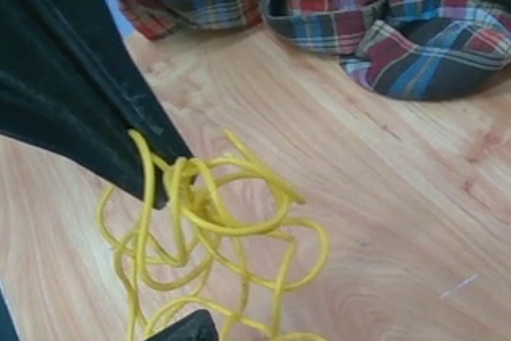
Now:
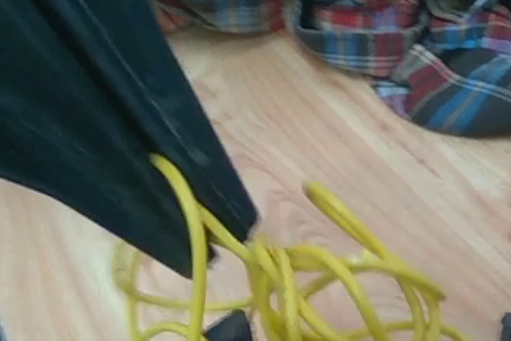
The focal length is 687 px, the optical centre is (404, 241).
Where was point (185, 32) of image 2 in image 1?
[174, 35]
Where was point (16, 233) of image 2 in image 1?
[23, 224]
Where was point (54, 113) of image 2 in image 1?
moved
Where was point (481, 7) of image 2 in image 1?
out of view
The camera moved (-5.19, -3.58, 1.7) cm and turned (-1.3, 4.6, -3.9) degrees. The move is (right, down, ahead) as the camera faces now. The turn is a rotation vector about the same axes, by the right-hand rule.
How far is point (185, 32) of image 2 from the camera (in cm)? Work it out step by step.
Match in image 1: (174, 35)
Lens distortion: small
With the camera's turn undone = (174, 35) rotated by (1.3, -4.6, 3.9) degrees = (125, -6)
Parallax in x = 125 - 185 = -60 px
Pixels from centre = 125 - 404 = -279 px
Depth = (focal length × move right - pixels from centre × move ahead) / parallax = (687 × (-5.19) - (-279) × 1.7) / (-60) = (-3565.53 - (-474.3)) / (-60) = -3091.23 / (-60) = 51.5 cm
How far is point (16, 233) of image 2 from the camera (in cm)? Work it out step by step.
Match in image 1: (23, 224)
Lens distortion: small
With the camera's turn undone = (23, 224) rotated by (1.3, -4.6, 3.9) degrees = (-50, 178)
Parallax in x = -50 - 16 = -66 px
Pixels from centre = -50 - 404 = -454 px
Depth = (focal length × move right - pixels from centre × move ahead) / parallax = (687 × (-5.19) - (-454) × 1.7) / (-66) = (-3565.53 - (-771.8)) / (-66) = -2793.73 / (-66) = 42.3 cm
